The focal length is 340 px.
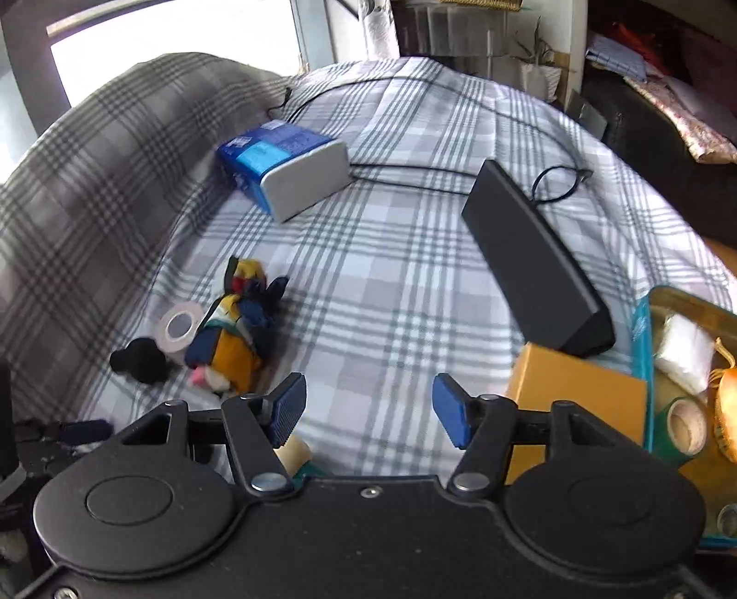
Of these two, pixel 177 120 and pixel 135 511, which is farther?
pixel 177 120

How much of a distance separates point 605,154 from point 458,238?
0.377 meters

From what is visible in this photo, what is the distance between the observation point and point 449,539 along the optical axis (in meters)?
0.043

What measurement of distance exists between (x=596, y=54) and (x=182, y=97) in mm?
1222

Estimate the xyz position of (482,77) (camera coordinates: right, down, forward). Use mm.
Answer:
(297, -603, 755)

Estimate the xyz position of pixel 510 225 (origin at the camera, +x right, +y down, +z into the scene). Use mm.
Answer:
(99, -54, 229)

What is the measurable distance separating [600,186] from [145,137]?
584 mm

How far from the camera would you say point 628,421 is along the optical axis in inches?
5.49

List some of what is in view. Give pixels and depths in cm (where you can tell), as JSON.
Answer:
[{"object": "tray", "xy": [645, 323], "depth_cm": 18.8}, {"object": "black bar-shaped speaker", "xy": [535, 263], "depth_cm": 20.3}, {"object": "white folded cloth", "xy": [682, 350]}, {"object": "yellow box", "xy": [576, 396]}]

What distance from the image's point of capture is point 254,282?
0.234 meters

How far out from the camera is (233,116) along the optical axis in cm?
41.6

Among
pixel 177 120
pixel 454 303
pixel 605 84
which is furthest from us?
pixel 605 84

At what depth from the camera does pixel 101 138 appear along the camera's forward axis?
0.807 ft

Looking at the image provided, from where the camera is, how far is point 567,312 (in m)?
0.173

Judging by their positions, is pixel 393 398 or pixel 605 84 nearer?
pixel 393 398

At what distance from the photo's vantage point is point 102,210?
0.827 ft

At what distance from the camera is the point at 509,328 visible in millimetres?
226

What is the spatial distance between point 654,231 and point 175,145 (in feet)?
1.983
